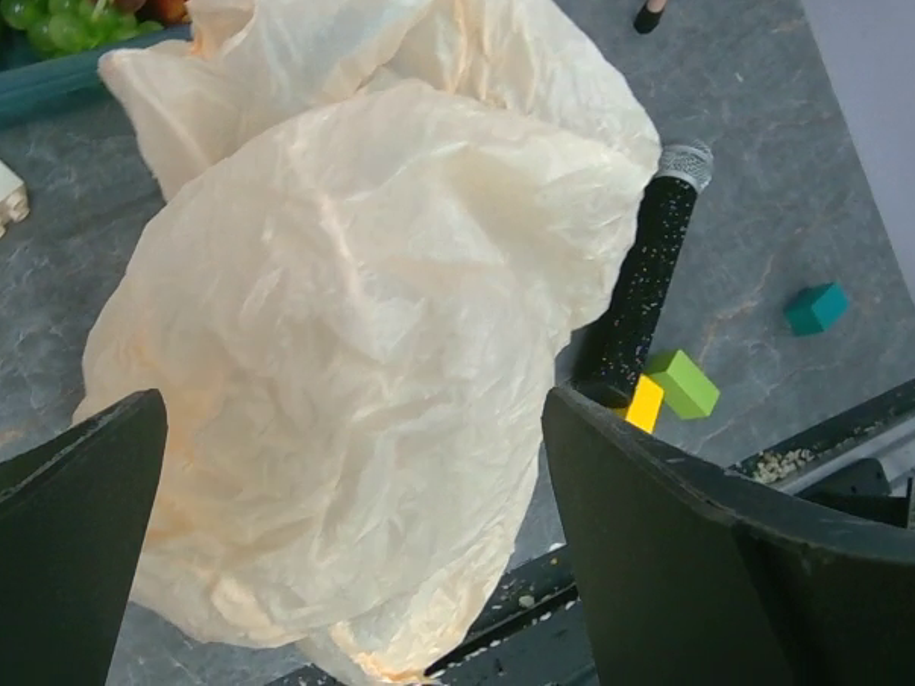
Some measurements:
Which side of the fingers is the plastic bag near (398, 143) on, and how far over?
Around 0.5 inches to the right.
How far past the fingertips, in the pointing direction, is the plastic bag?
About 3.1 inches, forward only.
